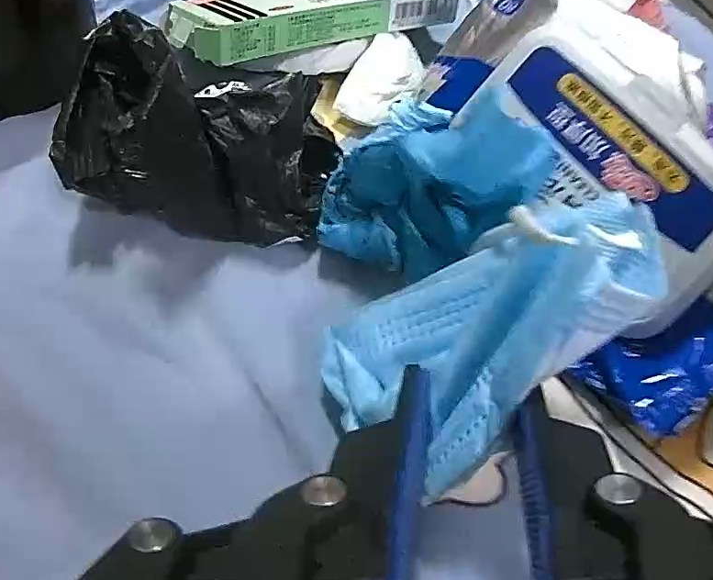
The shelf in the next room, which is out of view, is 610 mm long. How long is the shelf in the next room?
The shelf in the next room is 610 mm long.

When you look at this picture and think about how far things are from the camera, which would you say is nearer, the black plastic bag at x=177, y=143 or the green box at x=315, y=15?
The black plastic bag.

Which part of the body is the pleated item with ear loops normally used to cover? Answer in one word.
Face

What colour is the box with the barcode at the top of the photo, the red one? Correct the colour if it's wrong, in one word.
Green

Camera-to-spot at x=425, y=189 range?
~5.7 inches.

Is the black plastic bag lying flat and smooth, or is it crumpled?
The black plastic bag is crumpled.

